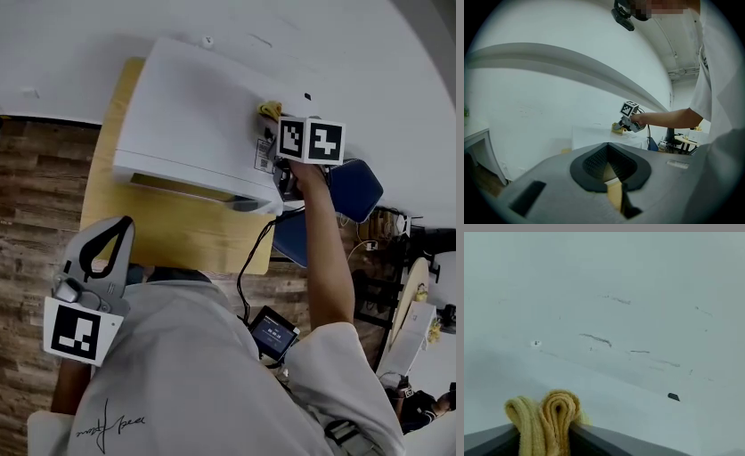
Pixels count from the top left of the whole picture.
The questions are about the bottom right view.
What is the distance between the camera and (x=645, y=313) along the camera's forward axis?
295 millimetres

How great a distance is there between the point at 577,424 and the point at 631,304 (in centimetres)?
25.6

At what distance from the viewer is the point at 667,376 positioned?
13.46 inches

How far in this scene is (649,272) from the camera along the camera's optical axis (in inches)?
10.29

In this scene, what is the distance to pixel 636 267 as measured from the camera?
10.28 inches

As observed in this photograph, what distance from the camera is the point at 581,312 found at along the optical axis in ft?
1.026

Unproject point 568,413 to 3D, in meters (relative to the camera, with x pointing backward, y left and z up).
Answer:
(-0.089, 0.024, -0.050)

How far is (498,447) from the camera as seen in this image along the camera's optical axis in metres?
0.043

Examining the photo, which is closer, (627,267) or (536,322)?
(627,267)

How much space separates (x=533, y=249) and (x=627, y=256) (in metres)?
0.207

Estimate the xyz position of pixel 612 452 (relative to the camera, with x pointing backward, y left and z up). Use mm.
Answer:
(-61, -8, -55)

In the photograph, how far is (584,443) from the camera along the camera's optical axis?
0.072m

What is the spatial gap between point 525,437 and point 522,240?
391mm

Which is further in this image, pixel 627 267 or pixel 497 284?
pixel 497 284

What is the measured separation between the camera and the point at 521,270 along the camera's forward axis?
282 millimetres

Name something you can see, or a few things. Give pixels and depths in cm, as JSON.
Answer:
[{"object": "cloth", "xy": [548, 429], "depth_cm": 7.4}]

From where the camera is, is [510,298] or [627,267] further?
[510,298]

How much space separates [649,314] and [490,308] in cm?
46.1
